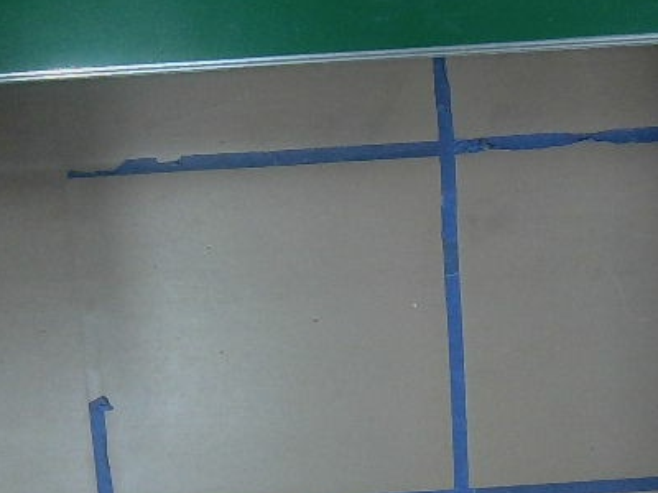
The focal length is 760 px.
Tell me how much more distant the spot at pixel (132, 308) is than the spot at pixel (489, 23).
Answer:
3.9 inches.
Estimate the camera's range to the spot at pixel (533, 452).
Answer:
20.1 inches.
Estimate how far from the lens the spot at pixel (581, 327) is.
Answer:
19.8 inches.
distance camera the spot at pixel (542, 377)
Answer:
20.0 inches.
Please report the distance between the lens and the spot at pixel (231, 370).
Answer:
20.6 inches.
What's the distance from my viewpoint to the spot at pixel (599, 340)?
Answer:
19.8 inches.
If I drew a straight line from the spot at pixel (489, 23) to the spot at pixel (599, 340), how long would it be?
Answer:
8.9 inches.
